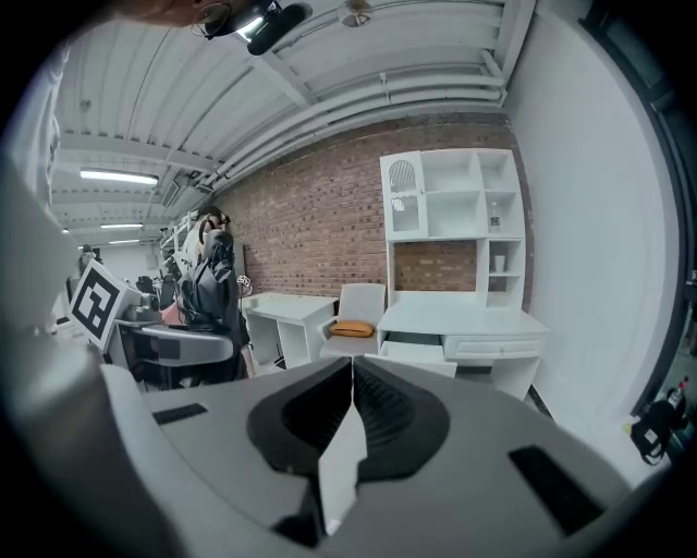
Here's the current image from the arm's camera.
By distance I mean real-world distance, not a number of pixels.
spatial distance the point at (416, 197) to the point at (263, 366): 7 feet
spatial distance the point at (325, 192) to the white chair at pixel (354, 317): 4 feet
the point at (267, 234) camera distance: 7 feet
Distance (the point at (474, 266), the white desk at pixel (467, 322)): 2 feet
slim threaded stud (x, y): No slim threaded stud in view
